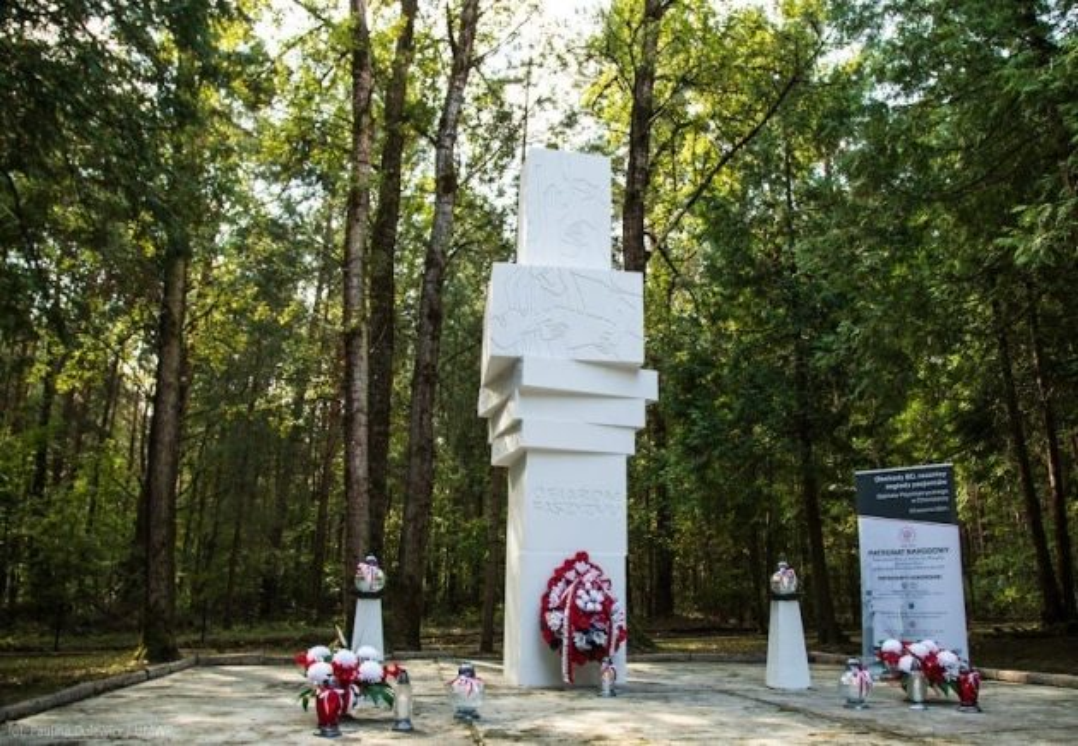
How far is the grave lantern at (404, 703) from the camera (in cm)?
537.5
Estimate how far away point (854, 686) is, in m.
6.504
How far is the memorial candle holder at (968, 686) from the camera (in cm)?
642.2
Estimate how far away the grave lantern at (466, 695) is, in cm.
578.9
